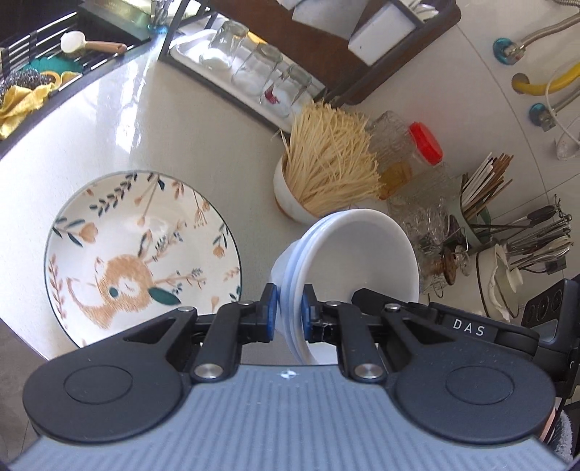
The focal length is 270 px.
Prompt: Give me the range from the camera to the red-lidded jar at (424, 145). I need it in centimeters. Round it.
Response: The camera is 43 cm from the red-lidded jar at (424, 145).

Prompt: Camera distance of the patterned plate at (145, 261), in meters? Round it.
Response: The camera is 0.22 m from the patterned plate at (145, 261).

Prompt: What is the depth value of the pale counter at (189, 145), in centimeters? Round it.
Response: It's 33 cm away.

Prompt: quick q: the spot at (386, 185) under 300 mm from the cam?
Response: No

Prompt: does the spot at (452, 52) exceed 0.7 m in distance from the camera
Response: No

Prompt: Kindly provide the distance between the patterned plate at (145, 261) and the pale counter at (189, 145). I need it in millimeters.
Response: About 175 mm apart.

